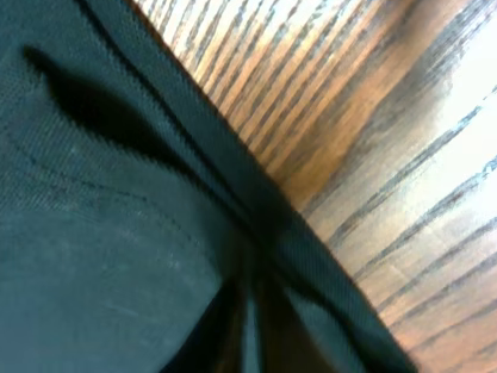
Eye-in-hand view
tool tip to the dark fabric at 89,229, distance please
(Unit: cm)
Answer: 5.1 cm.
